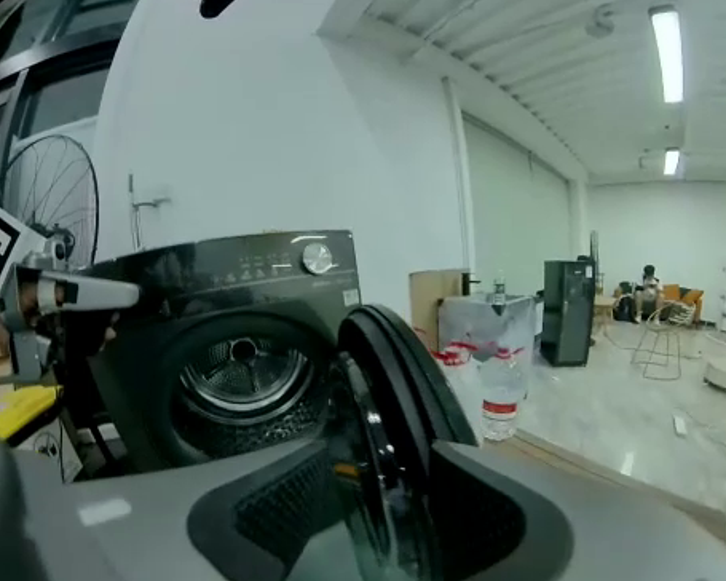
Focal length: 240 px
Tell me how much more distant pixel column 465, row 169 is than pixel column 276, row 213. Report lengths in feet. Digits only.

2.0

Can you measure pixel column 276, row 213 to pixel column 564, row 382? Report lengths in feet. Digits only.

7.9

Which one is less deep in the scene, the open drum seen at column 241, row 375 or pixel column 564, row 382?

open drum seen at column 241, row 375

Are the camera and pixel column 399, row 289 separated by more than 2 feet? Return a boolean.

true

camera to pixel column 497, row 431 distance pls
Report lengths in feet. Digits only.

3.4

